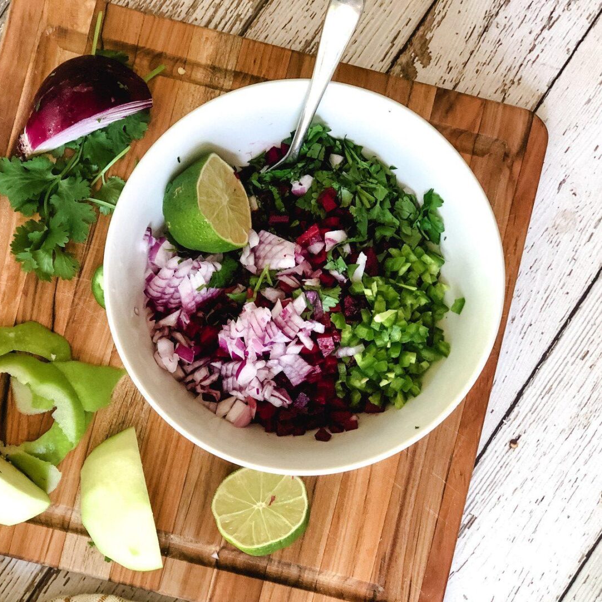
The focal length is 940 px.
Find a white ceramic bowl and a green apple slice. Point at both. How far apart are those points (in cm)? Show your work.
White ceramic bowl: at (416, 170), depth ≈ 47.2 cm
Green apple slice: at (119, 504), depth ≈ 50.2 cm
Offset across the image ≈ 23.2 cm
Depth offset = 50.2 - 47.2 = 3.0 cm
Straight-line distance = √(offset across the image² + depth offset²) = √(23.2² + 3.0²) = 23.4 cm
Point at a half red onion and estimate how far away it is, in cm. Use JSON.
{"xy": [82, 101], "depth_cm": 49.4}
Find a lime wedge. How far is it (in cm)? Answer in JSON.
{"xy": [208, 206], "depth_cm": 45.5}
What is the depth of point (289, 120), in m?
0.473
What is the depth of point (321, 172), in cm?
48.0
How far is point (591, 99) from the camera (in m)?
0.560
